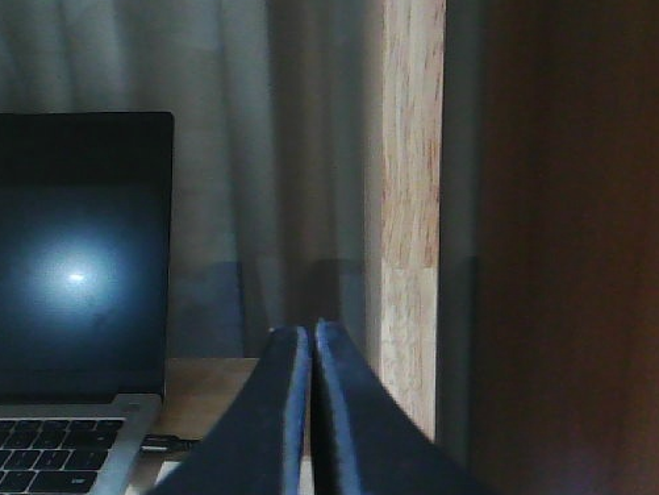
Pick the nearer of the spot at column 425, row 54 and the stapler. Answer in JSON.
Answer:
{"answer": null}
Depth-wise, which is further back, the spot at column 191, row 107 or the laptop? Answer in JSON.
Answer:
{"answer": "spot at column 191, row 107"}
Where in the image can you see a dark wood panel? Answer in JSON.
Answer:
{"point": [596, 245]}
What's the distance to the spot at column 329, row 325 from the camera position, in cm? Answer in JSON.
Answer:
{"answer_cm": 11.8}
